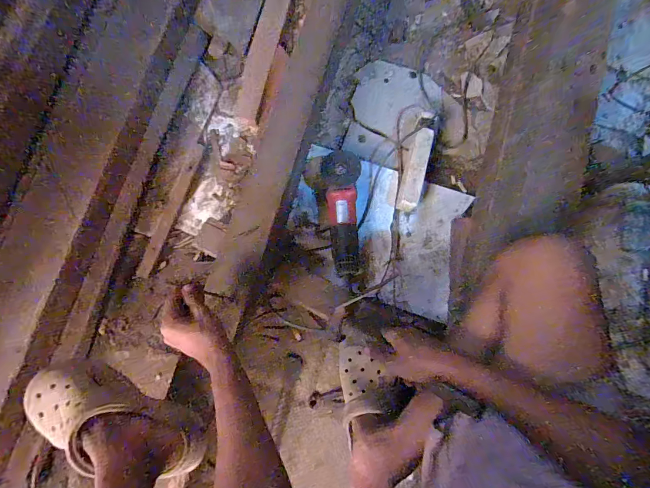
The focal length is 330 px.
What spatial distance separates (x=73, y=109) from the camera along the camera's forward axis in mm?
702

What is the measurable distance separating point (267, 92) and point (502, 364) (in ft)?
2.563

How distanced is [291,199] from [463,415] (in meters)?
0.546

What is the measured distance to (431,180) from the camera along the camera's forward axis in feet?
2.717

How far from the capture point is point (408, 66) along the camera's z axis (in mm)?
890

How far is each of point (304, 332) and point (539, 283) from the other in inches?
18.25

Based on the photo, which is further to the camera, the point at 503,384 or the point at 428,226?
the point at 428,226

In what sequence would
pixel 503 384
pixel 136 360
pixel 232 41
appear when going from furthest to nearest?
pixel 232 41
pixel 136 360
pixel 503 384

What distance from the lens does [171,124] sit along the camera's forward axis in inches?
31.98

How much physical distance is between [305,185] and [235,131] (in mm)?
232

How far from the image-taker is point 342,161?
0.752 metres

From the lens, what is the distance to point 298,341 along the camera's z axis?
724mm

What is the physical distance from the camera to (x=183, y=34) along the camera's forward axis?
2.689ft

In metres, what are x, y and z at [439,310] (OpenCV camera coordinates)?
(0.255, 0.146, 0.740)

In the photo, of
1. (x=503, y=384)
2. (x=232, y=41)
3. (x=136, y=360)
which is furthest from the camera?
(x=232, y=41)

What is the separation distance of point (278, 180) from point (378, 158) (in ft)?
0.802

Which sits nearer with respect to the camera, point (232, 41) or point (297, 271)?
point (297, 271)

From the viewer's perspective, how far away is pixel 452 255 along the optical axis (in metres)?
0.750

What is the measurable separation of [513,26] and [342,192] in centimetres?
64.3

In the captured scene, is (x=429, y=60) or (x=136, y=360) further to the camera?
(x=429, y=60)

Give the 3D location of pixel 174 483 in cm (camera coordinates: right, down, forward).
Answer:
(-24.2, 38.4, 53.7)

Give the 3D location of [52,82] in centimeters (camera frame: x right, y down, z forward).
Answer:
(-55.3, -32.7, 67.8)

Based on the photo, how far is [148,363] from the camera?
724 millimetres
